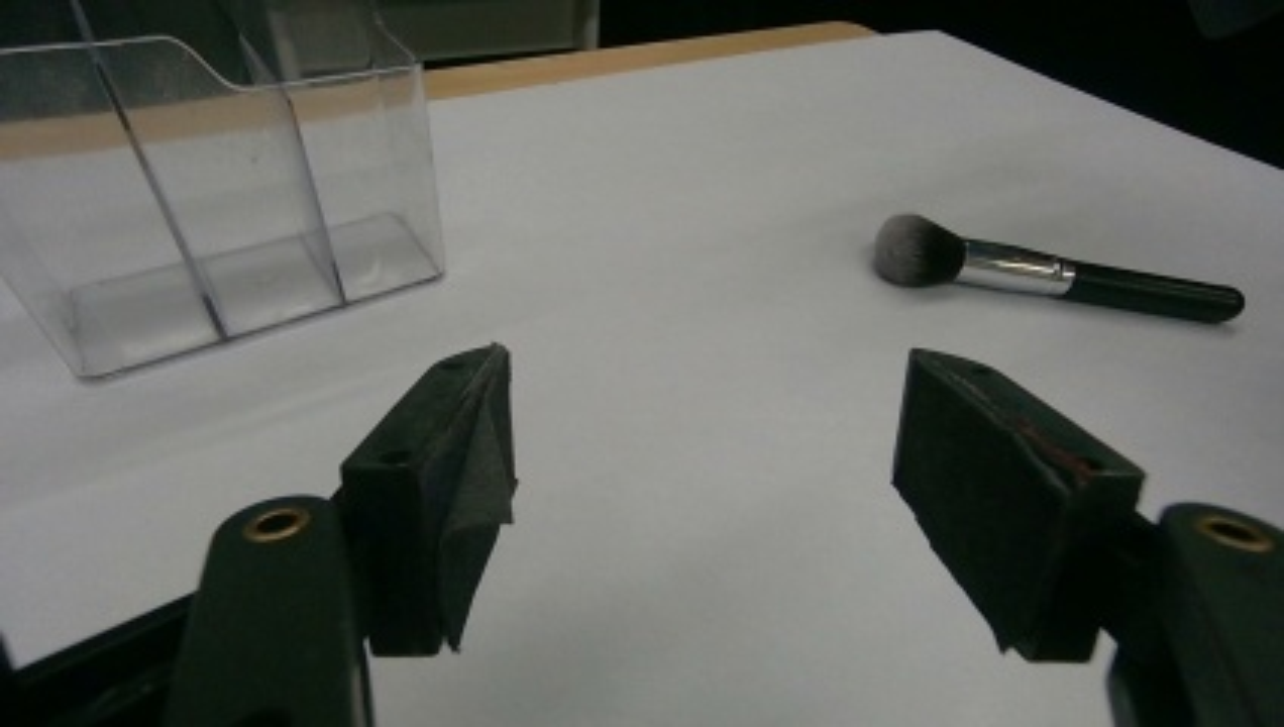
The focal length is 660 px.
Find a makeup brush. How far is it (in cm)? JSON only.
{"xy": [925, 255], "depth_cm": 28.8}
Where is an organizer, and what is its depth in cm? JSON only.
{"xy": [219, 192], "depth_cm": 20.0}
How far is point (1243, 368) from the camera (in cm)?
28.1
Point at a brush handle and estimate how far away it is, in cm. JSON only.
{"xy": [1106, 286], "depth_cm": 29.3}
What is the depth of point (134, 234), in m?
0.195
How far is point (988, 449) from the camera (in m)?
0.078
